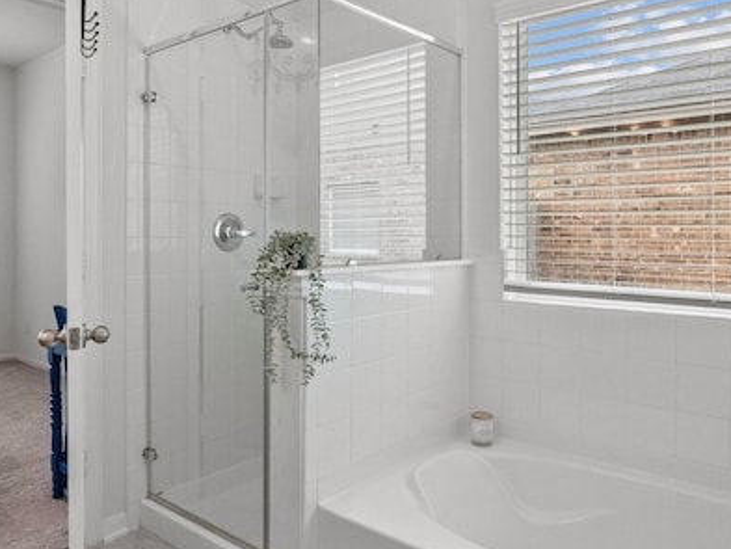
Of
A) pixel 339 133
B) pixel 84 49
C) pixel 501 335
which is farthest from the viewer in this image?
pixel 501 335

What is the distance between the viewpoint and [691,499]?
2.01 meters

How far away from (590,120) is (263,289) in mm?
1337

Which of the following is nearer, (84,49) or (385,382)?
(84,49)

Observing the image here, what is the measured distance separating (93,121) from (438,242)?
1377 millimetres

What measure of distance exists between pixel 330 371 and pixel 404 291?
447 millimetres

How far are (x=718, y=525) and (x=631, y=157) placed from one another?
1.19 m

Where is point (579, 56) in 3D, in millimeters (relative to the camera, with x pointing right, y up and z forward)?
(787, 804, 2318)

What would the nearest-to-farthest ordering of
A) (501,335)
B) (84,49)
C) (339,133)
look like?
(84,49), (339,133), (501,335)

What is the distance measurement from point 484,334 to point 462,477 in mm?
573

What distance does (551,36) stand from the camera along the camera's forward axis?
7.78ft

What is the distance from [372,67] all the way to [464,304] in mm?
987

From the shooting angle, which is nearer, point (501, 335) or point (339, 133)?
point (339, 133)

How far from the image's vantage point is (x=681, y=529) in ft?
6.61

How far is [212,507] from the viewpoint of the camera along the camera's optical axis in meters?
2.31

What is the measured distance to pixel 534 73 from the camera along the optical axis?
95.5 inches

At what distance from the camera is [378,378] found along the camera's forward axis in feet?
6.98

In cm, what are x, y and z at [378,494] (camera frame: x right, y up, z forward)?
(4, -66, 196)

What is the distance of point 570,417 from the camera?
2.35 meters

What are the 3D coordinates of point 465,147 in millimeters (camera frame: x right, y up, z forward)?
(409, 519, 2578)

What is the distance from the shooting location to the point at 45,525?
2.45 metres

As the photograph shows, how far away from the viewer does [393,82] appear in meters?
2.28
